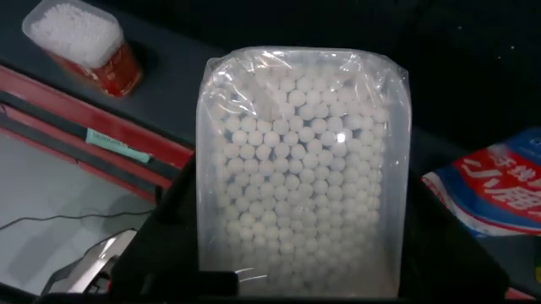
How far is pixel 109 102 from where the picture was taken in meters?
0.34

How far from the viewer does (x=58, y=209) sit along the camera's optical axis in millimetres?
1167

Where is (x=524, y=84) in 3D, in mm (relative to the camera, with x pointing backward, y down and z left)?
(-386, -93, -354)

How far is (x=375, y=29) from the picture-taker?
40.8 cm

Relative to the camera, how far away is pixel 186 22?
392mm

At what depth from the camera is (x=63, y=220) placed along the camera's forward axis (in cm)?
115.7

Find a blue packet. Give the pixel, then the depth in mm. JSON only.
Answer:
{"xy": [489, 190], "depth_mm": 243}

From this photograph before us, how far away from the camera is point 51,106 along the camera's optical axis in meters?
0.37

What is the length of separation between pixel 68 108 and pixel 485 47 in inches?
22.71

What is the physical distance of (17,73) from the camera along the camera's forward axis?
356 millimetres

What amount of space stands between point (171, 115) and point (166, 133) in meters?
0.02

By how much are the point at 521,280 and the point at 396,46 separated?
0.33 m

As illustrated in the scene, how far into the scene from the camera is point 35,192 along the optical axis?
1.18 metres

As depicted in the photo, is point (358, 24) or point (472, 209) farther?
point (358, 24)

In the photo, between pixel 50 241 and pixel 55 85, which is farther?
pixel 50 241

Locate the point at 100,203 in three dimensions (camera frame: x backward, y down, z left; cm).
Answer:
(-118.6, 22.3, 73.1)

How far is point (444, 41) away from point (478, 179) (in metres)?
0.25

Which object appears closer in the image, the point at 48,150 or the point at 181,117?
the point at 181,117
